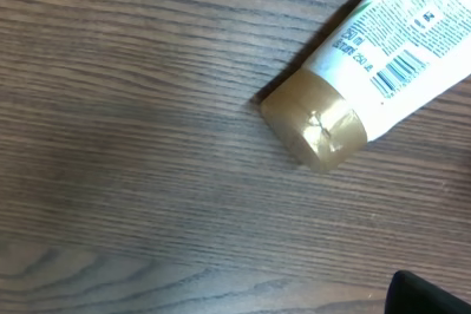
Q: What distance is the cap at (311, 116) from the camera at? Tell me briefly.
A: The cap at (311, 116) appears at a camera distance of 168 millimetres.
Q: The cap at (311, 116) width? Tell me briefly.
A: Width-wise, the cap at (311, 116) comes in at 45 millimetres.
